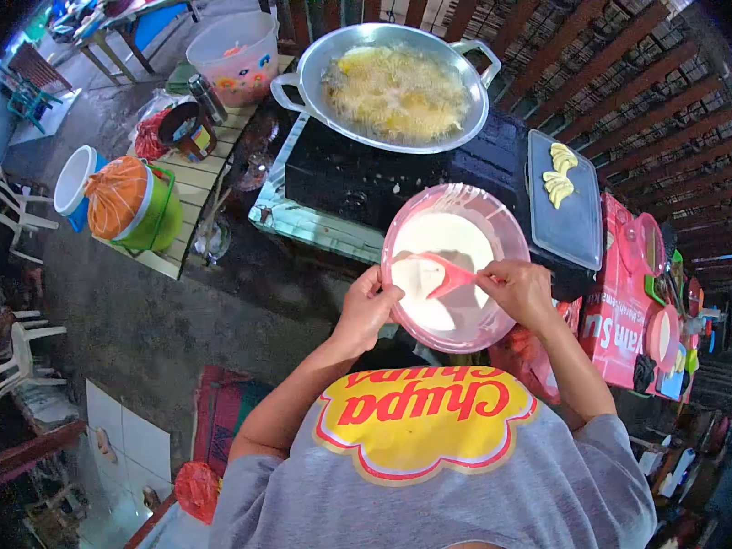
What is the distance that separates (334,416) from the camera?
23.0 centimetres

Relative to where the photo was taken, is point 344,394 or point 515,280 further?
point 515,280

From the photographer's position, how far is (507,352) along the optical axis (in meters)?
0.693

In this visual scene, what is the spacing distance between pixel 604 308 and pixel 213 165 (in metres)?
1.248

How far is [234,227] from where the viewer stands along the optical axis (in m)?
1.179

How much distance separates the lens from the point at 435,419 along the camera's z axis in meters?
0.213

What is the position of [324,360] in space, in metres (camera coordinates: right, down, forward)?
(-0.049, 0.100, 0.315)

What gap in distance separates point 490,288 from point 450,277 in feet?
0.238

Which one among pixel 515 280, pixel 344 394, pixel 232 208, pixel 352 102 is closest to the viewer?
pixel 344 394

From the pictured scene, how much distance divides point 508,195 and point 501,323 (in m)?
0.254

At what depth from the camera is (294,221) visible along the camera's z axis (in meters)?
0.546

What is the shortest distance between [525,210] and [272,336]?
3.605 feet

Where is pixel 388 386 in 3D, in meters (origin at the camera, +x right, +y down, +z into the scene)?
(0.022, 0.109, 0.257)

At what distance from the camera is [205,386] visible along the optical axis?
114.8cm

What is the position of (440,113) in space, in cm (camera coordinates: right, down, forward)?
(12.7, -27.8, 41.4)

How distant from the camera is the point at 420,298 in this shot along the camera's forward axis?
16.42 inches

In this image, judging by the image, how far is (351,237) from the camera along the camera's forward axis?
21.66 inches

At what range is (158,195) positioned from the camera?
552mm

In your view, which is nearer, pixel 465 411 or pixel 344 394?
pixel 465 411

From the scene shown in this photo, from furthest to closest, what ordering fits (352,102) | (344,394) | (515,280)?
(352,102)
(515,280)
(344,394)

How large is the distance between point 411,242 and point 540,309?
229mm

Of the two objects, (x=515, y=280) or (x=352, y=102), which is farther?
(x=352, y=102)

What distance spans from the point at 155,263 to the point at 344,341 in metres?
0.779
